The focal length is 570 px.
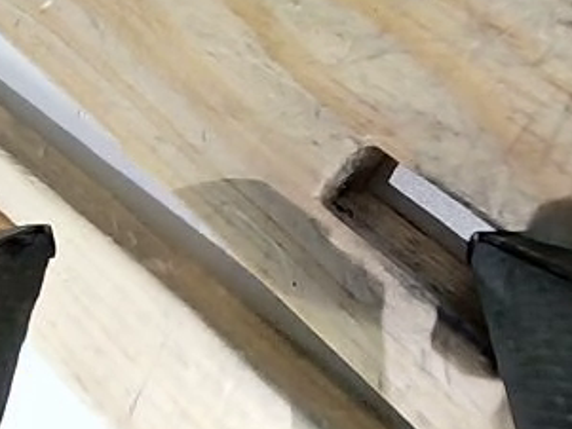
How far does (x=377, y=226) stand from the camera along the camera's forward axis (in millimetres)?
112

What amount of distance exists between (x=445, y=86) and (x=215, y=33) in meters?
0.047

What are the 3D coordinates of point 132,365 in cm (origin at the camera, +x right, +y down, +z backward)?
(-3.4, 3.3, -12.7)

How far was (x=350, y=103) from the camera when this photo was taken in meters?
0.103

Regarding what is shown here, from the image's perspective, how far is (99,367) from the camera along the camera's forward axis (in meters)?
0.130

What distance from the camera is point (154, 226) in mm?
141

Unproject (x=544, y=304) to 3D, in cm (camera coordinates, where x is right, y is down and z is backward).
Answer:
(3.4, 1.2, -7.6)

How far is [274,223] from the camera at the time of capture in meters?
0.116

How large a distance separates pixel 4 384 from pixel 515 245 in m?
0.080

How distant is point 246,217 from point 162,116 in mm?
28

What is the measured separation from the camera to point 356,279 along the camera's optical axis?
0.358 ft

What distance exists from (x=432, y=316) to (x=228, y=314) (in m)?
0.045

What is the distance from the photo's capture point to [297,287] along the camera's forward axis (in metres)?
0.114

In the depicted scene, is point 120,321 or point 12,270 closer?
point 12,270

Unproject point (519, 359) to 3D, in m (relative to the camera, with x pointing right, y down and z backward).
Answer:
(0.034, 0.021, -0.083)

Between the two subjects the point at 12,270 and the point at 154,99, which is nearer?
the point at 12,270

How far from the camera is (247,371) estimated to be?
0.378 ft

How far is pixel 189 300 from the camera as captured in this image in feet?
0.407

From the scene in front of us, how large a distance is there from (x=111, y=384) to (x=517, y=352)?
8.8 centimetres

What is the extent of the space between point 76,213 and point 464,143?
89 mm
